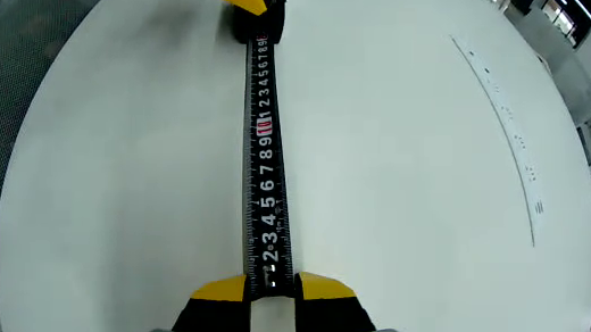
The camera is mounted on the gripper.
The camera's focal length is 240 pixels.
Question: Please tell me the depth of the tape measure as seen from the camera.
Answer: 4.5 inches

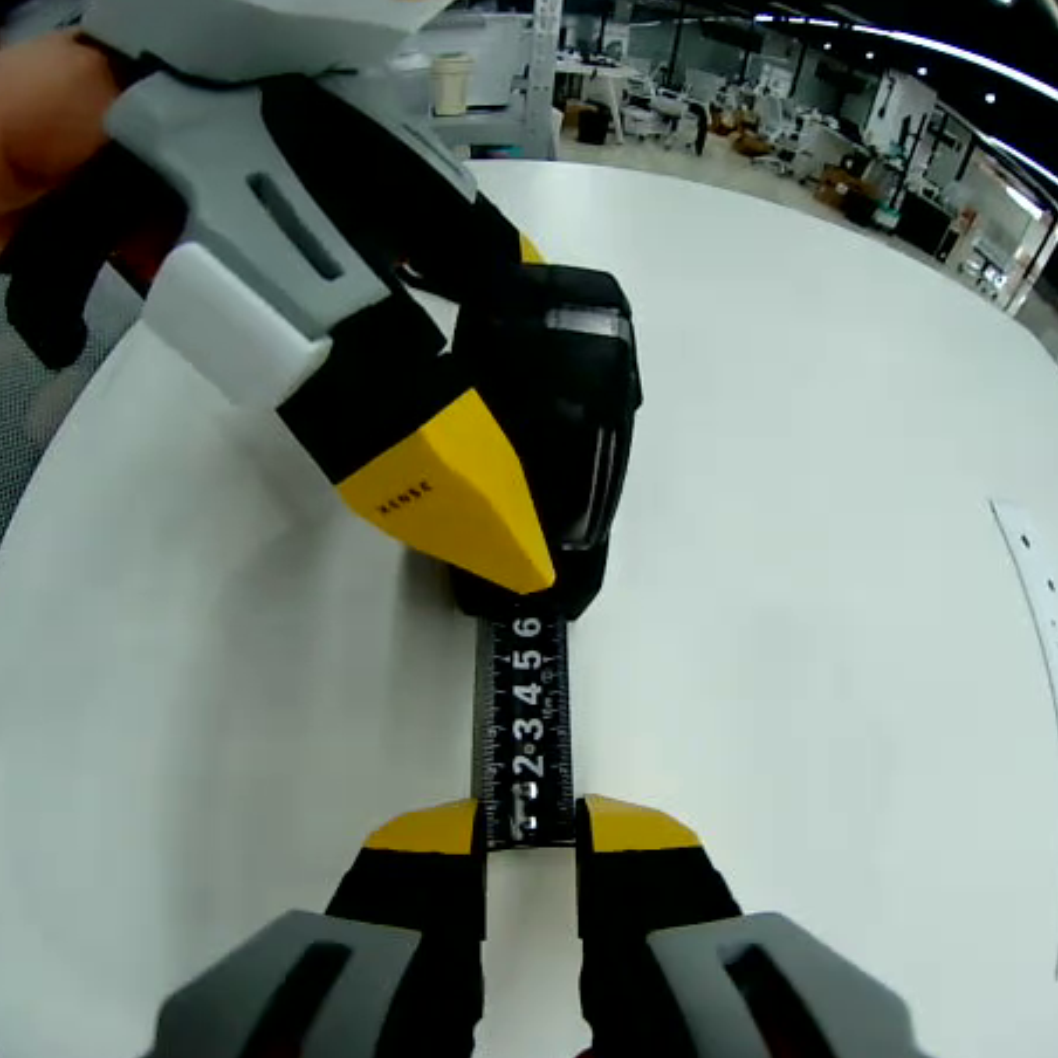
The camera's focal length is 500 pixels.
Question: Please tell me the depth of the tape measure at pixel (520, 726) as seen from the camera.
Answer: 4.9 inches

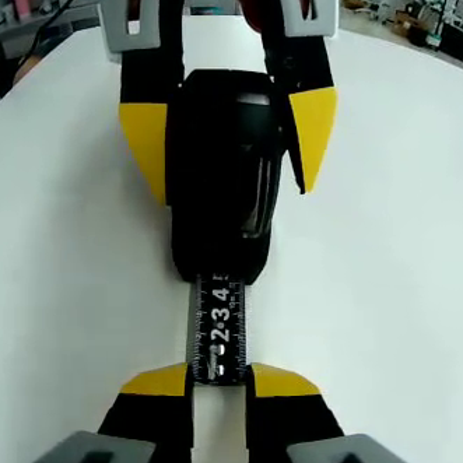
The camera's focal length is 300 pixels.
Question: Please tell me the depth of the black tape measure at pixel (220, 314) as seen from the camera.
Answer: 5.0 inches

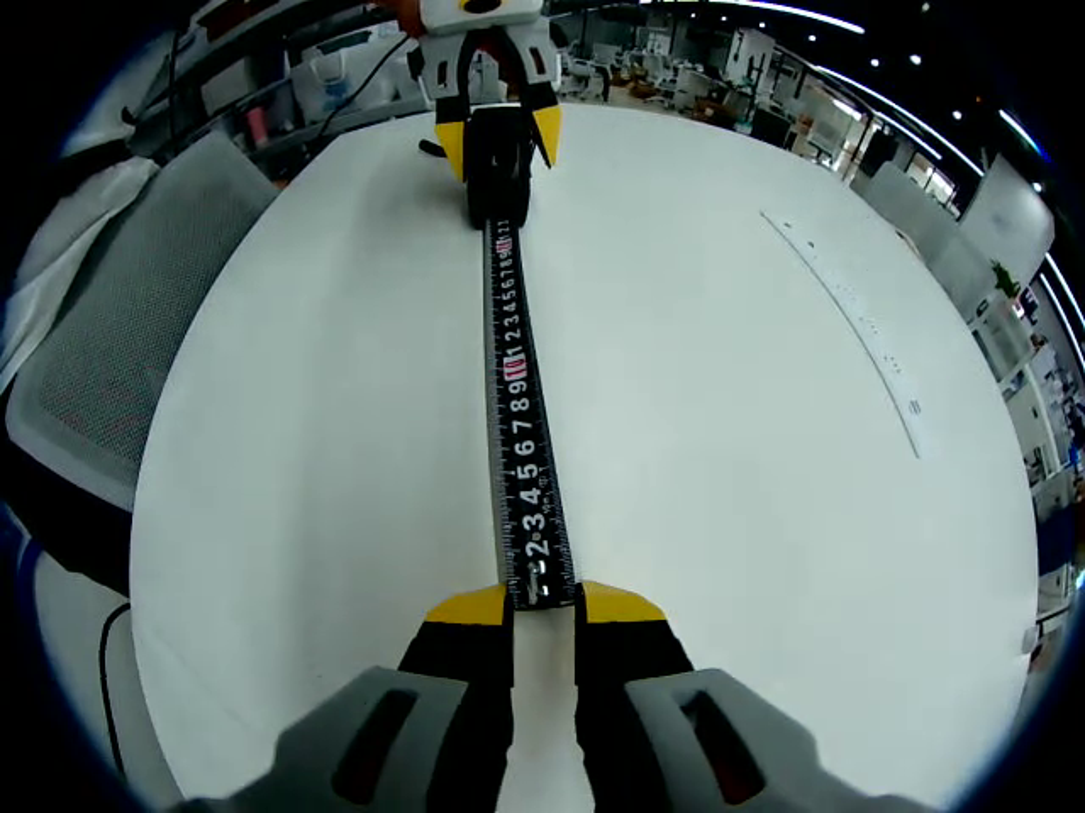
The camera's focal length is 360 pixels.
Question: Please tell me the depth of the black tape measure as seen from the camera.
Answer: 4.5 inches

